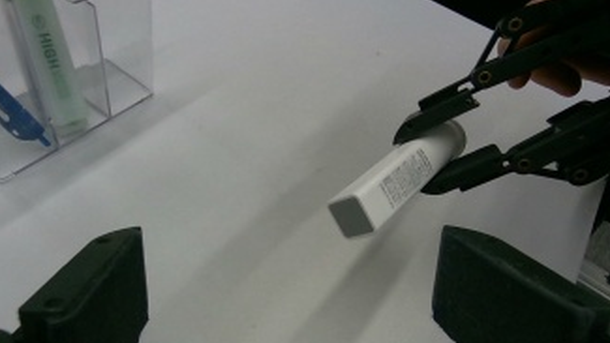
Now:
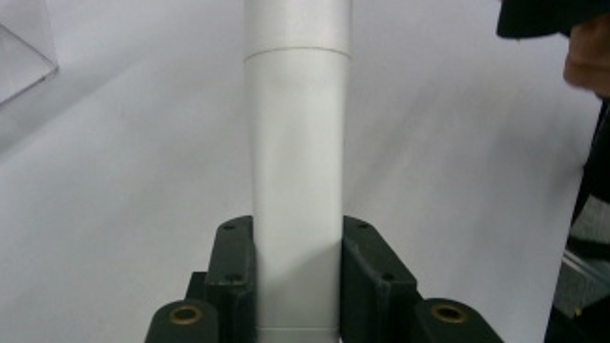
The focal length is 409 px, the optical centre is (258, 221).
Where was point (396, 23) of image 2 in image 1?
[426, 58]
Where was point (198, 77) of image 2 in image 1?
[257, 100]
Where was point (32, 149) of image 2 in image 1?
[133, 149]
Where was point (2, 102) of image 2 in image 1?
[113, 116]
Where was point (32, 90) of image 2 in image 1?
[133, 109]
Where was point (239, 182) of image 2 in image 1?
[290, 177]
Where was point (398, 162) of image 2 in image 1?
hidden
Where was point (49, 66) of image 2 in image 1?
[146, 92]
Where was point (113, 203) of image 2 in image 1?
[191, 188]
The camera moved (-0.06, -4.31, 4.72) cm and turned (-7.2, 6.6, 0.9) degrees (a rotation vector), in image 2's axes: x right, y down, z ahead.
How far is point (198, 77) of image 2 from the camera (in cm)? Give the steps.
Match in image 1: (257, 100)
Lens distortion: small
With the camera's turn undone = (257, 100) rotated by (7.2, -6.6, -0.9) degrees = (206, 41)
Parallax in y = 41 − 77 = -36 px
Pixels from centre = 41 − 221 = -180 px
Depth = (focal length × move down − pixels from centre × move ahead) / parallax = (409 × (-4.31) − (-180) × 4.72) / (-36) = (-1762.79 − (-849.6)) / (-36) = -913.19 / (-36) = 25.4 cm
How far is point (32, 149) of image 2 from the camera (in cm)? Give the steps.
Match in image 1: (133, 149)
Lens distortion: small
With the camera's turn undone = (133, 149) rotated by (7.2, -6.6, -0.9) degrees = (73, 92)
Parallax in y = 92 − 149 = -57 px
Pixels from centre = 92 − 221 = -129 px
Depth = (focal length × move down − pixels from centre × move ahead) / parallax = (409 × (-4.31) − (-129) × 4.72) / (-57) = (-1762.79 − (-608.88)) / (-57) = -1153.91 / (-57) = 20.2 cm
